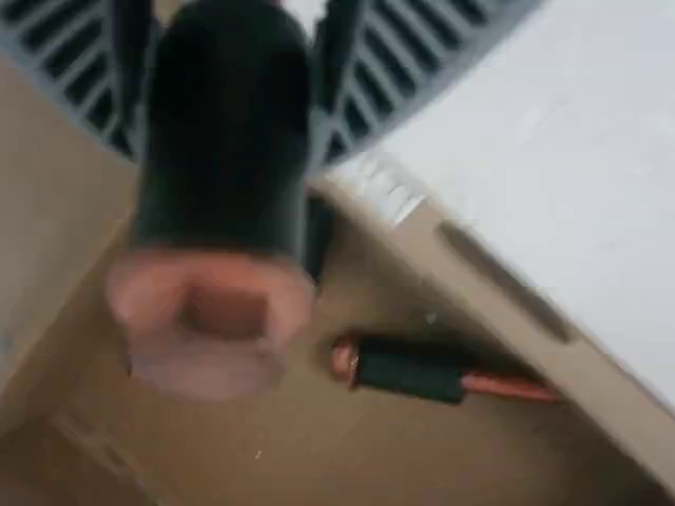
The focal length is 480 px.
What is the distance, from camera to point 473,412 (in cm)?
27.3

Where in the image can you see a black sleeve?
(227, 138)

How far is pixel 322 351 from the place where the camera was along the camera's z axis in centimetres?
26.7
